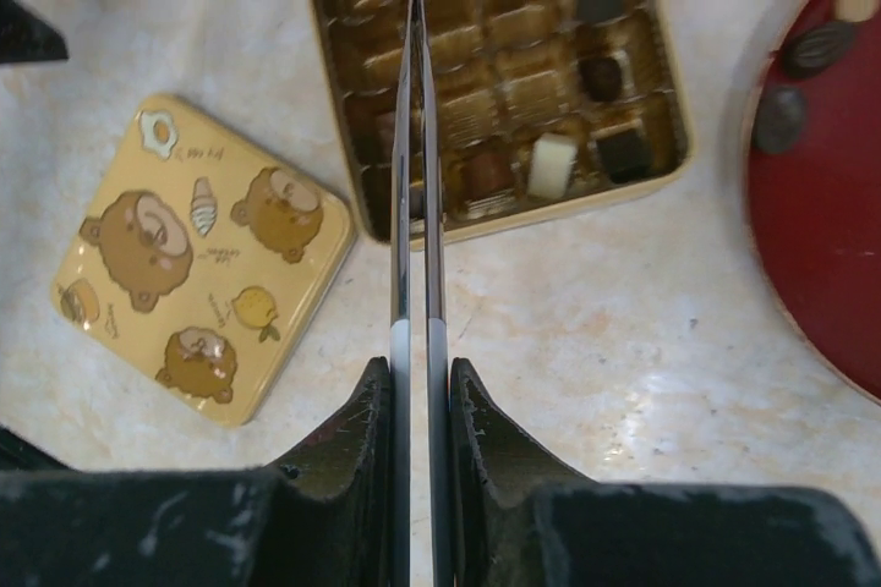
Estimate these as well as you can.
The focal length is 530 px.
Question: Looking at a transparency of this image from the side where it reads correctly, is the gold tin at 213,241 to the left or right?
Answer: left

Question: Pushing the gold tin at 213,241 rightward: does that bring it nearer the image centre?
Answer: yes

